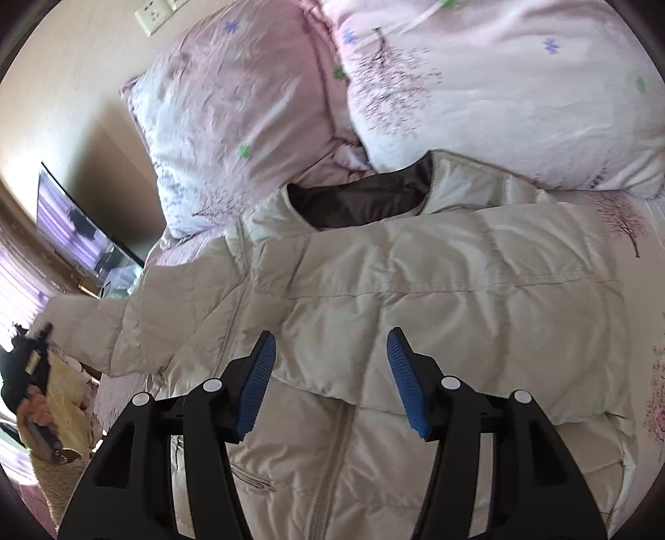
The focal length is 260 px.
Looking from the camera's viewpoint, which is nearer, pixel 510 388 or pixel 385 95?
pixel 510 388

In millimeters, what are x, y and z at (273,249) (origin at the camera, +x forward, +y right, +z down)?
(261, -60, -25)

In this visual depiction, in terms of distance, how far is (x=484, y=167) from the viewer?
0.745 feet

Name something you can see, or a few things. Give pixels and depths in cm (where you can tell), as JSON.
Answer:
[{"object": "raised sleeve", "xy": [87, 324]}, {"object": "cream quilted puffer jacket", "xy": [437, 290], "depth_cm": 18.0}, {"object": "zipper", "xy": [332, 469], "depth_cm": 14.2}]

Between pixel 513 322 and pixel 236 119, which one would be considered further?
pixel 236 119

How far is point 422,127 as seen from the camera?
24.0 centimetres

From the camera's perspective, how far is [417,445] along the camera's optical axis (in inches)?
5.27

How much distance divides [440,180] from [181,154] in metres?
0.40

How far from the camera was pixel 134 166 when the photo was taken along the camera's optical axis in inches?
21.30

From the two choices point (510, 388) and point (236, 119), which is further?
point (236, 119)

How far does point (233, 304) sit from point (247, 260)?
65 millimetres

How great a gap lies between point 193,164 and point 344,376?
1.273 feet

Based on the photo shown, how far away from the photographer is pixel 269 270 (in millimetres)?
252

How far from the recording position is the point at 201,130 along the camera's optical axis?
317 millimetres

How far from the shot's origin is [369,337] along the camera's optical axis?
184mm

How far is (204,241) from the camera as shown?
46.0cm

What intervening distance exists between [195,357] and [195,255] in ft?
0.83

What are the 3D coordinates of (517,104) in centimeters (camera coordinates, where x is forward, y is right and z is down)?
(16.2, 18.3, -16.6)
